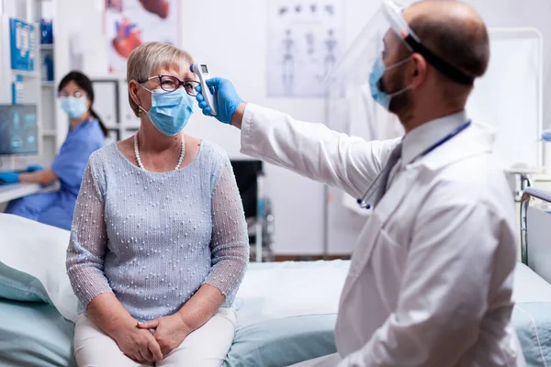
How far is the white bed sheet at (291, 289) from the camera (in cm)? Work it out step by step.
Endpoints: (236, 296), (340, 293)
Actual size: about 32.7 cm
Size in the image = sqrt((340 - 236)^2 + (296 - 293)^2) = 104 px
Focal length: about 630 px
Depth = focal length * actual size / size in the image = 630 * 32.7 / 104 = 198.1 cm
